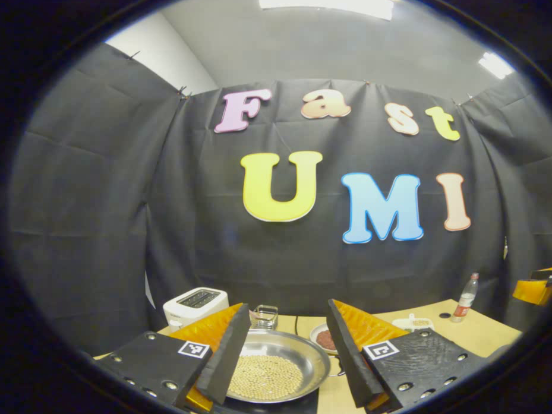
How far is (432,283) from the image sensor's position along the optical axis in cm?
60.8

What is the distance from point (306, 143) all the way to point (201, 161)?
53.3 centimetres

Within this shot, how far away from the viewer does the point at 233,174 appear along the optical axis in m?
0.86

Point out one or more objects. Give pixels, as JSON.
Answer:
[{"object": "pot", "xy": [272, 364]}, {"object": "cooktop", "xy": [266, 409]}]

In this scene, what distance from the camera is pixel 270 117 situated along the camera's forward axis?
3.007ft

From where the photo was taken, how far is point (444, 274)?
0.60 m

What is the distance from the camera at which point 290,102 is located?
3.052 ft

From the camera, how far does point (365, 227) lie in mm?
728

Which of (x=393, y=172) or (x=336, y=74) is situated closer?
(x=393, y=172)

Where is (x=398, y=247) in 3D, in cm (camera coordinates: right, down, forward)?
(53.4, 20.2, 68.8)

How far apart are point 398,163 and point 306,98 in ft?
2.14

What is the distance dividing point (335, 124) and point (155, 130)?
102.3cm

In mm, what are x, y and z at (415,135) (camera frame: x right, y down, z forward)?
(769, -468, 781)

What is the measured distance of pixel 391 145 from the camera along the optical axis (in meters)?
0.78

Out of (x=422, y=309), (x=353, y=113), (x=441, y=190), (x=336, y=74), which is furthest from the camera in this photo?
(x=336, y=74)

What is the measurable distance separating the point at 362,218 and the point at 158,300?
1136mm

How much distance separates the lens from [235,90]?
40.37 inches
